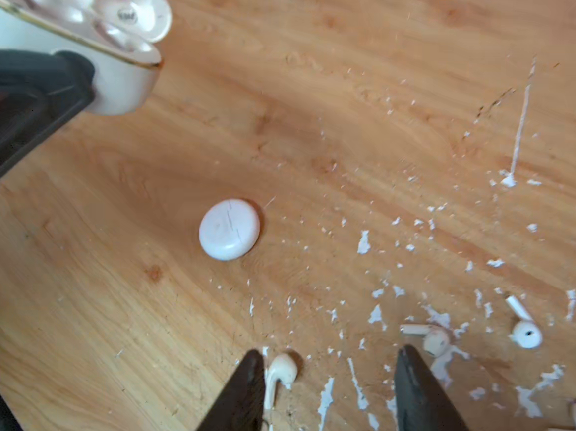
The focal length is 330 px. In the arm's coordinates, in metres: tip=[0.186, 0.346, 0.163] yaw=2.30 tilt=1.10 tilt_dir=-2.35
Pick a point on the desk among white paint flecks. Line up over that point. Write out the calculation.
Desk among white paint flecks: pixel (363, 241)
Going straight down, the gripper lands at: (358, 403)
Offset right in the image: about 0.010 m
Offset up in the image: about 0.105 m
Image right, in the arm's axes = (cos(yaw), sin(yaw)) = (cos(2.30), sin(2.30)) = (-0.666, 0.746)
Image up, in the arm's axes = (-sin(yaw), cos(yaw)) = (-0.746, -0.666)
Move = offset right * image right + offset up * image up = 0.010 * (-0.666, 0.746) + 0.105 * (-0.746, -0.666) = (-0.085, -0.062) m
Goal = tip + move = (0.186, 0.346) + (-0.085, -0.062) = (0.101, 0.284) m
Length of the move = sqrt((-0.085)^2 + (-0.062)^2) = 0.105 m
Lined up before moving (within 0.02 m)? 0.105 >= 0.02, so no
